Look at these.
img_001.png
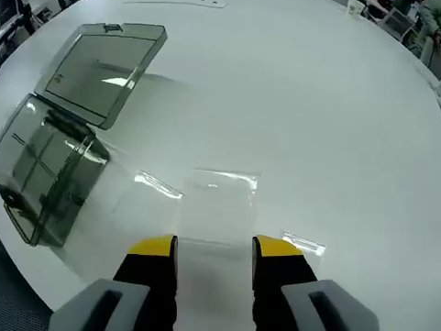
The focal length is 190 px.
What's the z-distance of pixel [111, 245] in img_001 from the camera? 5.4 inches
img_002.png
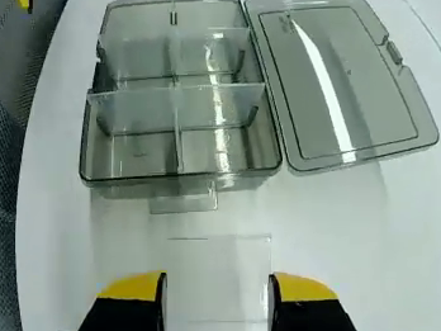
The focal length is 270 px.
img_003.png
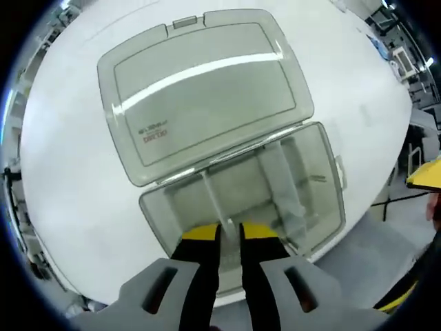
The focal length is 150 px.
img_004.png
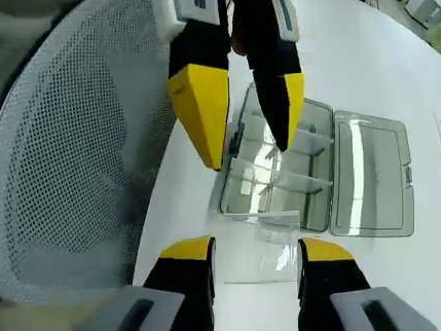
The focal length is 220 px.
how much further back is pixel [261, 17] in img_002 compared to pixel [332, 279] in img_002 1.4 inches
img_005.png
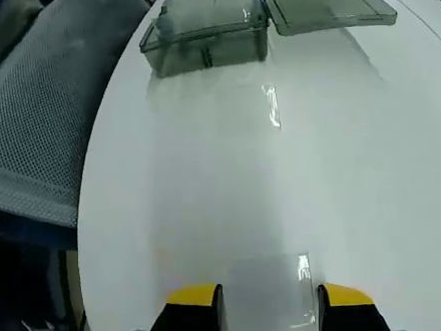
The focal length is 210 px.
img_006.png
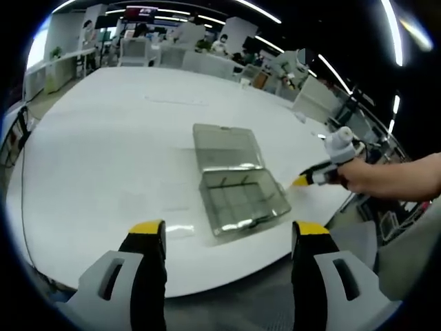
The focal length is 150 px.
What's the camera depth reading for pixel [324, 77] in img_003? 6.5 inches
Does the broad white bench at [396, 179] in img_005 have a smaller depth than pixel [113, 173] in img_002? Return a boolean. True
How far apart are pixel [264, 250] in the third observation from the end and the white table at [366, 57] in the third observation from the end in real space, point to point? 18.4 inches
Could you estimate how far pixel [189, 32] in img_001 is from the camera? 10.5 inches
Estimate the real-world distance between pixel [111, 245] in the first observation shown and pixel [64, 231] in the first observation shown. 2.0 inches
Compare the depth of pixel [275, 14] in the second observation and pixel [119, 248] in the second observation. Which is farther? Pixel [275, 14] in the second observation
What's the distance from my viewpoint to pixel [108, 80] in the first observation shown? 6.1 inches
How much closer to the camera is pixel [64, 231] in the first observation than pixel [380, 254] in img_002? 2.3 inches
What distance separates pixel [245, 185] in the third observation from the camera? 5.7 inches
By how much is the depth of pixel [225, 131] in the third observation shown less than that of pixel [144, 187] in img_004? 6.1 inches
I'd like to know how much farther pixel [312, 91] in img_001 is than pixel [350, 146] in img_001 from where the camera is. 1.2 inches
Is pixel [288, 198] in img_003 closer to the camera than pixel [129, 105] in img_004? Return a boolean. True
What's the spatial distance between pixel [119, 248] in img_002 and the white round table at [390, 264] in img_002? 8.5 inches
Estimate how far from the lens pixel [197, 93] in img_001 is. 8.2 inches
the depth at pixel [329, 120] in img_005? 5.9 inches
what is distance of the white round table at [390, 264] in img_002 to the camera 7.2 inches
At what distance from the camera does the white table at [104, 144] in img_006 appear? 10.4 inches
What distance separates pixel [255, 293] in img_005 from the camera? 4.4 inches
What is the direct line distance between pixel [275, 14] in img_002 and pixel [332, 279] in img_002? 8.8 inches
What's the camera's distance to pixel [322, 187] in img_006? 18.3 inches
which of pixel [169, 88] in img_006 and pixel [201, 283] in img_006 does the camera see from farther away Pixel [169, 88] in img_006
